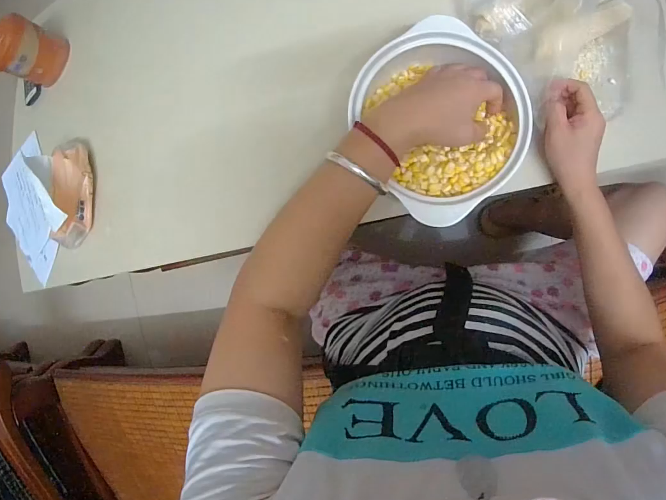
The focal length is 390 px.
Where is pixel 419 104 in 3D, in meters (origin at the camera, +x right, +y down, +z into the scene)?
(0.072, -0.124, 0.311)

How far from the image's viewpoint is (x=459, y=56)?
371 mm

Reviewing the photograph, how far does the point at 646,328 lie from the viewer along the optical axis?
295 millimetres

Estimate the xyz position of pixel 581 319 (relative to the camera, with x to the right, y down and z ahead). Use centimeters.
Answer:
(32.2, 9.9, 43.4)

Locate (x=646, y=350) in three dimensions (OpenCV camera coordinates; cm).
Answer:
(31.4, 11.3, 29.7)

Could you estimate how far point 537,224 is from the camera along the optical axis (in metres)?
0.816

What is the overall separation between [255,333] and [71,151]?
0.427 m

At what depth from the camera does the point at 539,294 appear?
46.2 cm

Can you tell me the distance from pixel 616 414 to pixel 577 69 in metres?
0.383

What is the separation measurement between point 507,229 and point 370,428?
721mm

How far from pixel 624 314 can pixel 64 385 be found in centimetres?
119.5

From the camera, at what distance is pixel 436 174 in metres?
0.353

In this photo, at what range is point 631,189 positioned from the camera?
47.7 centimetres

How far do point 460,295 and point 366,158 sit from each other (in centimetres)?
17.1

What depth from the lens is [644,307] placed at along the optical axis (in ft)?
0.980

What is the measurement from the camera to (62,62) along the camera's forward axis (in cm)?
53.9

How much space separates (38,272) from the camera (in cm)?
57.7
